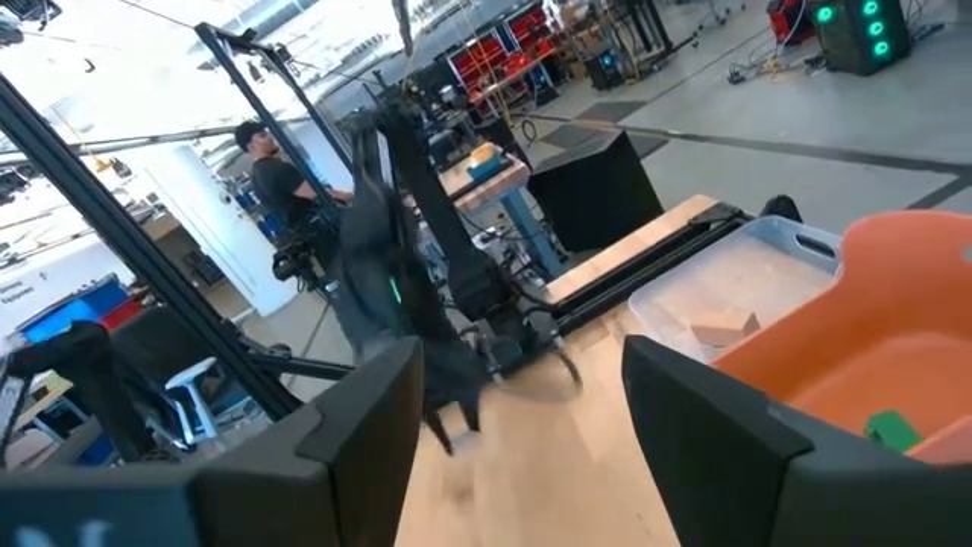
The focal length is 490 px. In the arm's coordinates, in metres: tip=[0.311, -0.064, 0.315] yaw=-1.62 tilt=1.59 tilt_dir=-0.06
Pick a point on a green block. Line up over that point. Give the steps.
Green block: pixel (889, 430)
Spot straight below the gripper: below the picture
Offset right in the picture ~ 0.147 m
Offset up in the picture ~ 0.183 m
Picture right, in the arm's axes = (cos(yaw), sin(yaw)) = (cos(-1.62), sin(-1.62)) = (-0.049, -0.999)
Picture up, in the arm's axes = (-sin(yaw), cos(yaw)) = (0.999, -0.049)
Move = offset right * picture right + offset up * picture up = 0.147 * (-0.049, -0.999) + 0.183 * (0.999, -0.049) = (0.176, -0.156) m
New position = tip + move = (0.311, -0.064) + (0.176, -0.156) = (0.487, -0.220) m
Length of the move = sqrt(0.176**2 + (-0.156)**2) = 0.235 m
Lined up before the move (within 0.02 m)? 0.235 >= 0.02, so no
